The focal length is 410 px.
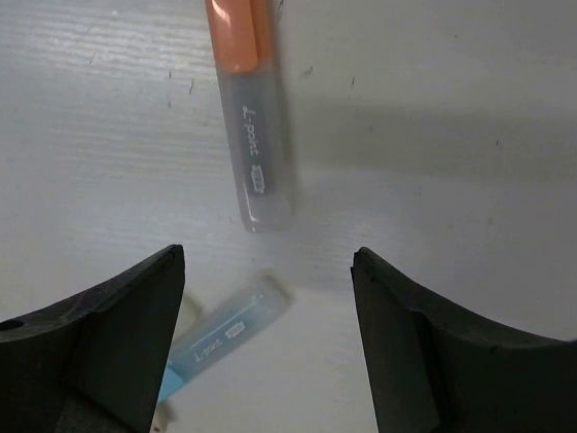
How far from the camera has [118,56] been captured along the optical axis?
173 mm

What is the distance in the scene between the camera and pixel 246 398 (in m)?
0.247

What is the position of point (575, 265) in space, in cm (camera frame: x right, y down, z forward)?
(13.9, 2.4, 19.6)

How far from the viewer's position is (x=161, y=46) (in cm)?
17.0

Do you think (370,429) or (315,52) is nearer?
(315,52)

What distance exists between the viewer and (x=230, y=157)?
188 mm

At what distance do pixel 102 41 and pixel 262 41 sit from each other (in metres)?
0.073

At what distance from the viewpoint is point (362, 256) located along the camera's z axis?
135 mm

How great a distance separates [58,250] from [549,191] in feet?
0.811

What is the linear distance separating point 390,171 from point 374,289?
0.277 feet

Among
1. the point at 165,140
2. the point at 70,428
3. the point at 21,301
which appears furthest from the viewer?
the point at 21,301

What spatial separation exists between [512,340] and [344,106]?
0.422 feet

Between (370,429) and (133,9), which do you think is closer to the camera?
(133,9)

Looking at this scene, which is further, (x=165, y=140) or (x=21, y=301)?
(x=21, y=301)

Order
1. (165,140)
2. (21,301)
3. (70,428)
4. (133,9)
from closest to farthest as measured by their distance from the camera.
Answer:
(70,428) < (133,9) < (165,140) < (21,301)

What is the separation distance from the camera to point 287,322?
22.3 cm

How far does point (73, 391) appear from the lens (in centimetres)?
7.3

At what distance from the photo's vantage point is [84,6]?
16.6cm

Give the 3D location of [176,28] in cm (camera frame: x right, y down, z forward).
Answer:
(-4.7, -8.0, 16.7)

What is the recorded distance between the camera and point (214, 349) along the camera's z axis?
0.219 metres

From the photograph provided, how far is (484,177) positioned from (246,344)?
152mm

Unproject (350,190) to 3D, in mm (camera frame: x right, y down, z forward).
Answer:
(29, -12, 190)
